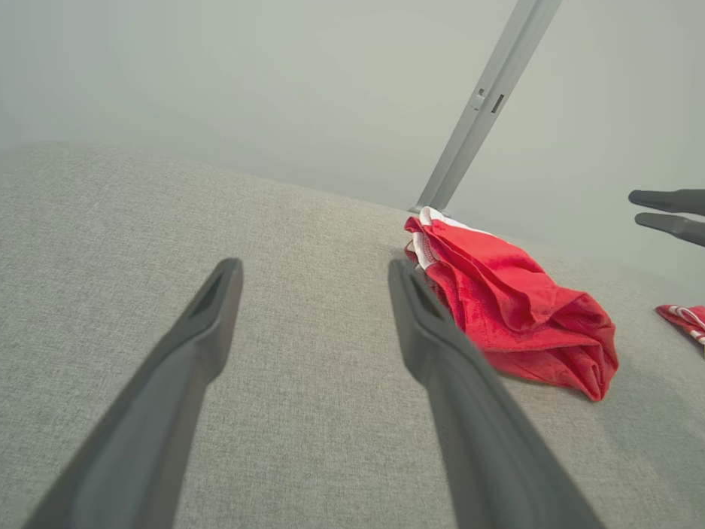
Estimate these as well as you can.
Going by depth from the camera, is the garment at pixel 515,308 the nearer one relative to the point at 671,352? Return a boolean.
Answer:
true
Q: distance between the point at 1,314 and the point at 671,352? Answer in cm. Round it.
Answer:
63 centimeters
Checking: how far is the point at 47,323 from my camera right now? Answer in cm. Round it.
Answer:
21 centimeters
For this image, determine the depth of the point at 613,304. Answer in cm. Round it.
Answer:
48 centimeters
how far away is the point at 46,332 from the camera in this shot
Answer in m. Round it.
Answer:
0.21 meters
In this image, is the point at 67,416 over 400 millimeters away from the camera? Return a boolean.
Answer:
false
